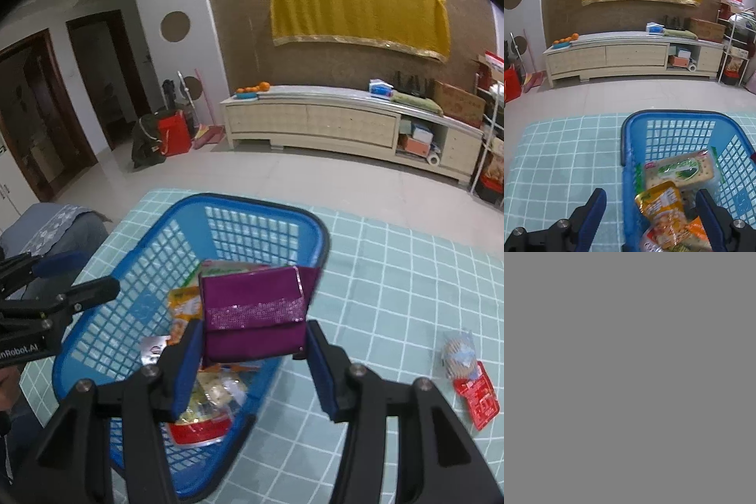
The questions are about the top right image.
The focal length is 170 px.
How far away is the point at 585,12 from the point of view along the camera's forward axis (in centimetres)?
132.6

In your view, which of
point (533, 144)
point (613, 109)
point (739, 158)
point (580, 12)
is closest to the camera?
point (739, 158)

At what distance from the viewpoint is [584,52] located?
1297mm

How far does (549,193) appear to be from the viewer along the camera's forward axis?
27.0 centimetres

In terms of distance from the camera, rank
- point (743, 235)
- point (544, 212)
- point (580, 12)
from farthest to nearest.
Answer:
1. point (580, 12)
2. point (544, 212)
3. point (743, 235)

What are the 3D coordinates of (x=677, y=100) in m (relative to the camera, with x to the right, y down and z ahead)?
(0.374, -0.210, 1.269)

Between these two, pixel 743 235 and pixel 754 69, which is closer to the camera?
pixel 743 235

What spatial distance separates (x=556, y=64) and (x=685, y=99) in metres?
1.170

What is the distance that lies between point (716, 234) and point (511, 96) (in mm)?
1882

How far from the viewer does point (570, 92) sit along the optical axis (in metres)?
1.381

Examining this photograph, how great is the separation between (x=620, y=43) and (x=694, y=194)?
4.448 feet

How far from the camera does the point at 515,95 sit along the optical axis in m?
1.407

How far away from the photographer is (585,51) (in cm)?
129.1

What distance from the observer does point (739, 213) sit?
0.172 m

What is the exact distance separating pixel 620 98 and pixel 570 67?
582 mm

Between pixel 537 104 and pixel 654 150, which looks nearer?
pixel 654 150

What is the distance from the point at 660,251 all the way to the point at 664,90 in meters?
1.312

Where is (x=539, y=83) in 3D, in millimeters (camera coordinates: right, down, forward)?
(-991, -487, 1575)

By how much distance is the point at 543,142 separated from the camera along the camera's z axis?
0.368 metres

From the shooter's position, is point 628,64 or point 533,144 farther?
point 628,64

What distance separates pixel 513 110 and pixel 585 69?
0.777 metres

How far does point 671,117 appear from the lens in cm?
23.4

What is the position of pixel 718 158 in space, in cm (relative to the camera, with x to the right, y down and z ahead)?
(15.1, 5.2, 24.9)
